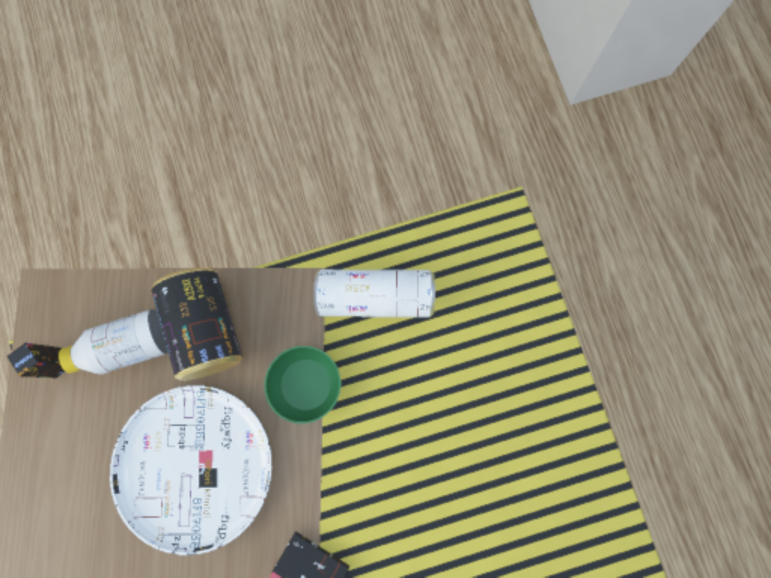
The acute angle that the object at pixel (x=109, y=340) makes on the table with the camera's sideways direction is 18°.
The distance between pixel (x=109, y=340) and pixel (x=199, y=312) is 0.11m.
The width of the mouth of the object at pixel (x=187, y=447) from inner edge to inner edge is 0.18m.
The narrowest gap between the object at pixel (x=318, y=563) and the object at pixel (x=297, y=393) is 0.12m.
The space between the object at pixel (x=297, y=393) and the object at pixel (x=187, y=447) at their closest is 0.02m.
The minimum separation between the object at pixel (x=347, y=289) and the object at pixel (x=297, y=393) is 0.04m.
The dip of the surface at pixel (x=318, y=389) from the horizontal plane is 0°.
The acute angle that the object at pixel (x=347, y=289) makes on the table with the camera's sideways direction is 1°.
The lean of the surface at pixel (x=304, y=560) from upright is 90°.
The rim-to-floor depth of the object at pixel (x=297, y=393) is 0.02m.
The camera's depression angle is 80°.
